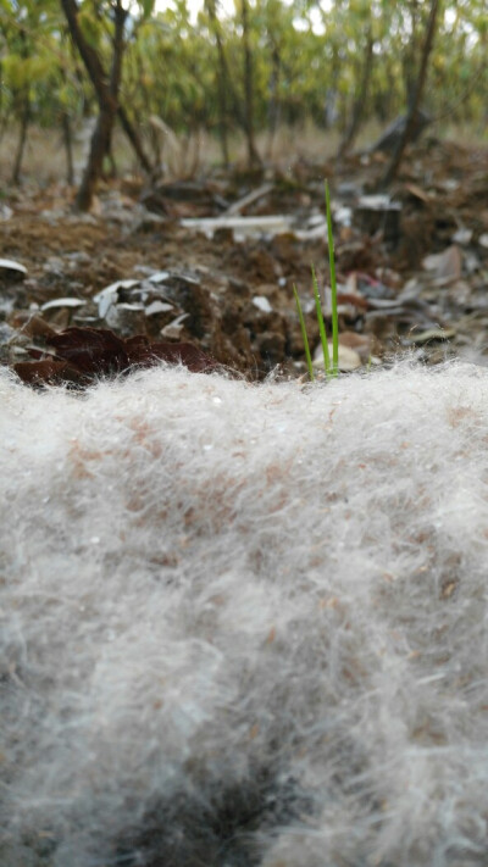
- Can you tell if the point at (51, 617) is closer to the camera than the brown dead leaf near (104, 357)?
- yes
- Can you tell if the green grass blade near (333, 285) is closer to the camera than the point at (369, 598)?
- no
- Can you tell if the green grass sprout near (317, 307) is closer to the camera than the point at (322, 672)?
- no
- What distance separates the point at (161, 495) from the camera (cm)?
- Depth: 28.4 cm.
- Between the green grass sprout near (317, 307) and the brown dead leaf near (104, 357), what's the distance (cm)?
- They're about 7.4 cm apart.
